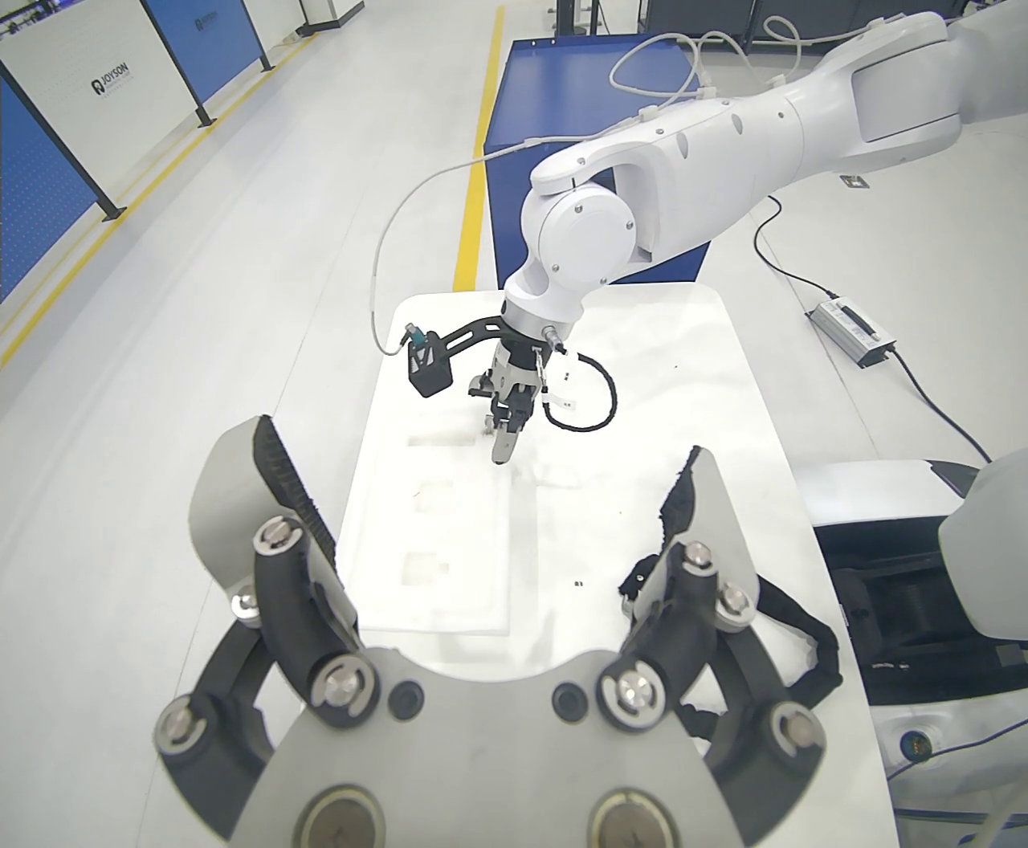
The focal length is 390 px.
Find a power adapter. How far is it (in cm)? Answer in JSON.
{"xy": [840, 319], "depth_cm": 130.1}
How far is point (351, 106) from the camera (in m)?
2.905
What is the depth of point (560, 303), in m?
0.336
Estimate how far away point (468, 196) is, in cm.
202.9
